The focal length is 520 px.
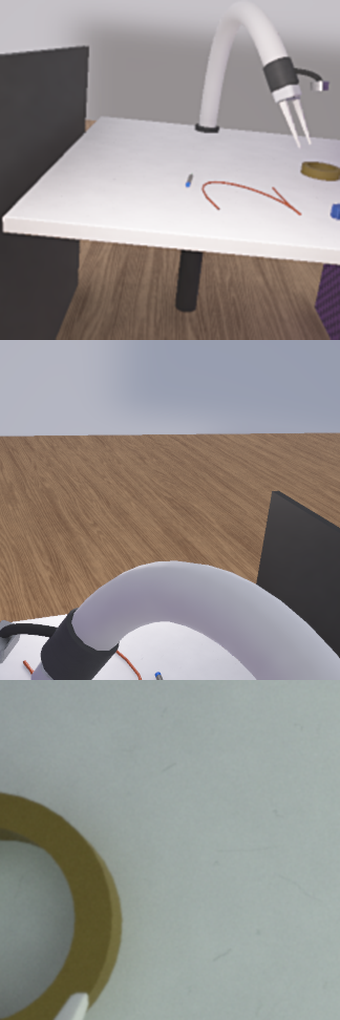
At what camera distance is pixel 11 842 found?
23.7 centimetres

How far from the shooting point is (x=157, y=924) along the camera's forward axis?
0.737 feet

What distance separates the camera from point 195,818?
0.234 metres

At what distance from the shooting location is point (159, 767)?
0.787 feet

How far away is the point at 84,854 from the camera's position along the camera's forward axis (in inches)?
8.22

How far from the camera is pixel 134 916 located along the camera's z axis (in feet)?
0.742

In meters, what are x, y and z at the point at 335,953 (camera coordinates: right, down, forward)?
(0.071, 0.044, 0.216)

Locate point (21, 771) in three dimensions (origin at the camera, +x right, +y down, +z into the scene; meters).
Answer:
(-0.066, -0.035, 0.244)

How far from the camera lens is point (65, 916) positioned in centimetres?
22.8

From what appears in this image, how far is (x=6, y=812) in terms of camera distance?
0.215 m

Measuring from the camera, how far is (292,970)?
21.6cm

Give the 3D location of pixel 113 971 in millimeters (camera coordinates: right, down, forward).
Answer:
(-24, 51, 222)
